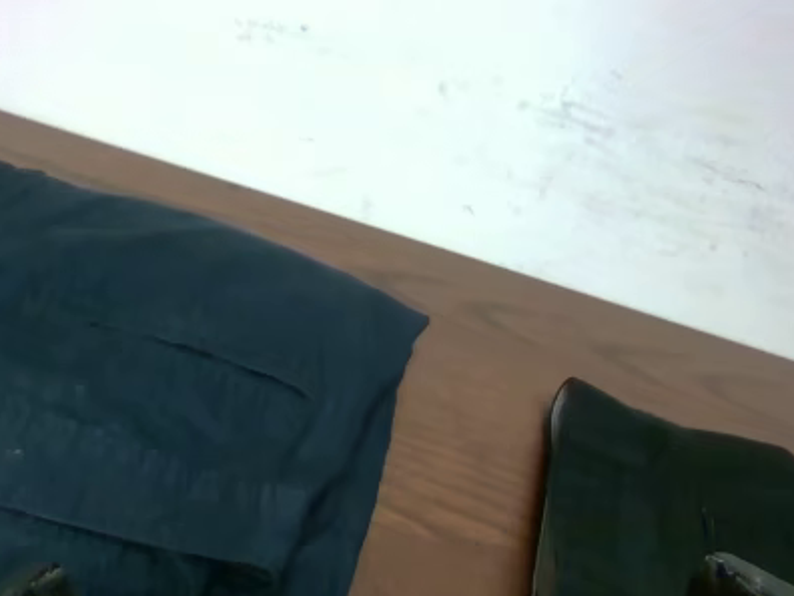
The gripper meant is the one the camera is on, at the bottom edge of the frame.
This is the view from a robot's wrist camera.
Q: Along the tool's pointing axis, how far past the tip is the black garment at 73,382?
[A] 4.6 centimeters
[B] 16.9 centimeters
[C] 8.8 centimeters
A: [B]
Q: How much left-right adjustment before the fingers are lined up with the black garment at 73,382?
[A] left 12.9 centimeters
[B] right 12.9 centimeters
A: [A]
